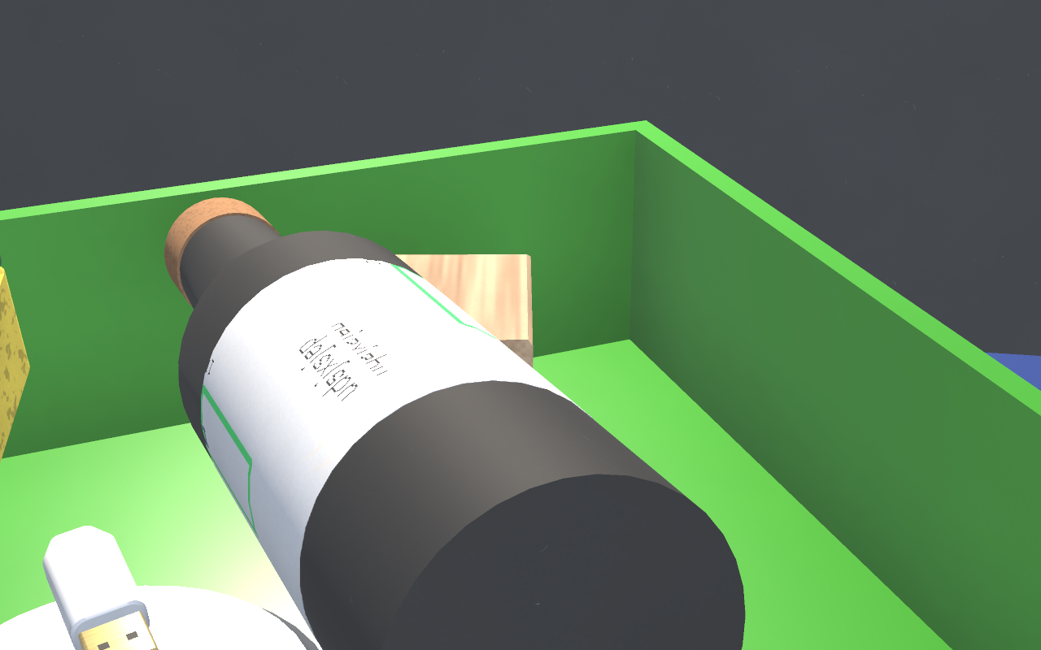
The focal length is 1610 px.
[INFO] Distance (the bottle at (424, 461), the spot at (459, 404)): 16 mm
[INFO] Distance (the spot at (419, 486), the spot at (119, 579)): 112 mm
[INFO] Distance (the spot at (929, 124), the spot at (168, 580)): 459 mm
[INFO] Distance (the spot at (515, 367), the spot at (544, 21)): 489 mm
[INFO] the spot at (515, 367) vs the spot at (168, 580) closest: the spot at (515, 367)
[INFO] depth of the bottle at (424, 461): 243 mm
